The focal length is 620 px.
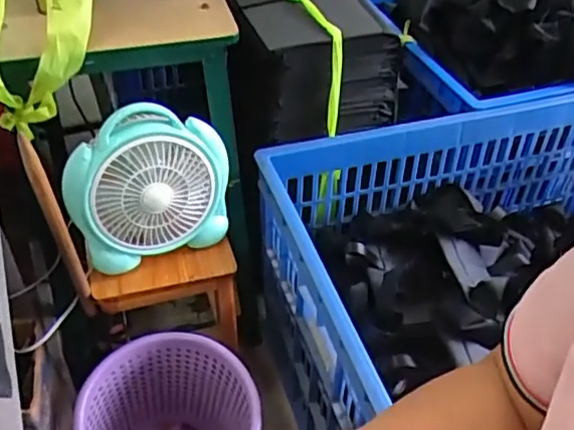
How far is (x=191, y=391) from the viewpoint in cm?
112.1

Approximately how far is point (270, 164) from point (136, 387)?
0.446m

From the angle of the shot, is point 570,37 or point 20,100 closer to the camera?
point 20,100

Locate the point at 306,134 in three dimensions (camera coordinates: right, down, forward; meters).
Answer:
(0.036, -0.153, 1.178)

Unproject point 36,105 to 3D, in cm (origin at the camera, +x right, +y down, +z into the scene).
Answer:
(-35.2, -15.4, 86.5)

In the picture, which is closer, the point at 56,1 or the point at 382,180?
the point at 56,1

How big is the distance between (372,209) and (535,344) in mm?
927

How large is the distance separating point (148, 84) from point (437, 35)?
0.643 meters

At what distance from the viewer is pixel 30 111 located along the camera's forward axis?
2.848 ft

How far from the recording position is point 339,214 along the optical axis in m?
1.212

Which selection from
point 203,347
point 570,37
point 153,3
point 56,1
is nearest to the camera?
point 56,1

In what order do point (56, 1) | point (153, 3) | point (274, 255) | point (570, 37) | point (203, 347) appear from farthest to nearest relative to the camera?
1. point (570, 37)
2. point (274, 255)
3. point (203, 347)
4. point (153, 3)
5. point (56, 1)

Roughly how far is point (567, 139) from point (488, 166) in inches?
7.41

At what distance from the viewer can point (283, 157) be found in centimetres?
108.1

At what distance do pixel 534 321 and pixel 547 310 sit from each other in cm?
1.3

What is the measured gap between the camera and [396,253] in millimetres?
1140

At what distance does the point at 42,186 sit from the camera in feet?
2.518

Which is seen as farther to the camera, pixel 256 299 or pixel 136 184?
pixel 256 299

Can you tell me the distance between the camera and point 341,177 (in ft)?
3.797

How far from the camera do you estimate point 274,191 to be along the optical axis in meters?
1.026

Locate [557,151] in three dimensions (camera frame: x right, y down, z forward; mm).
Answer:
(563, -133, 1311)

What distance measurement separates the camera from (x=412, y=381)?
0.933 metres

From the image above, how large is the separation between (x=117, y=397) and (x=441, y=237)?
628 mm
